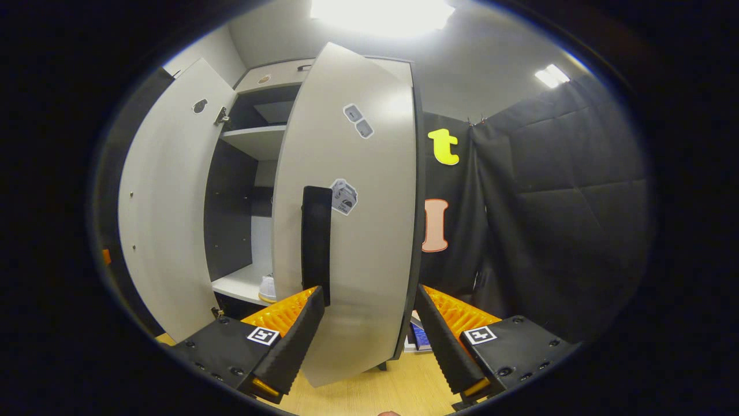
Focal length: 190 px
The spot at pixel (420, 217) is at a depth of 362 millimetres.
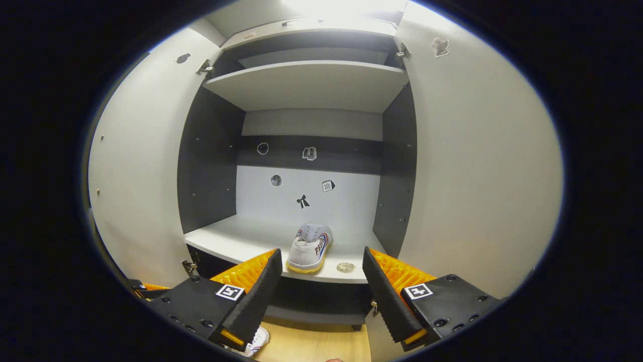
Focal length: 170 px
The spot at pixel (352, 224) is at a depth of 486 millimetres.
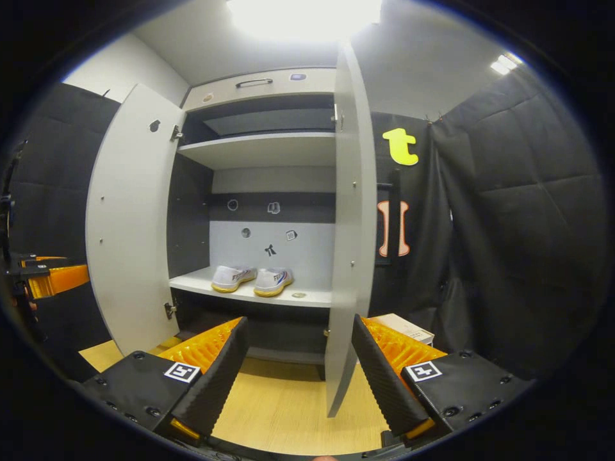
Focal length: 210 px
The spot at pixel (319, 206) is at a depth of 701 millimetres.
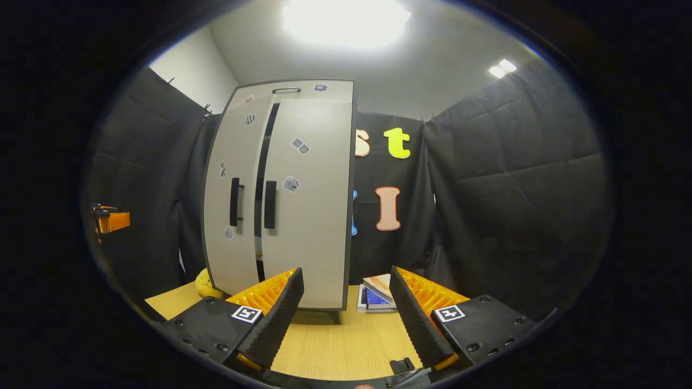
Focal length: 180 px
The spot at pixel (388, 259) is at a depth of 1067 millimetres.
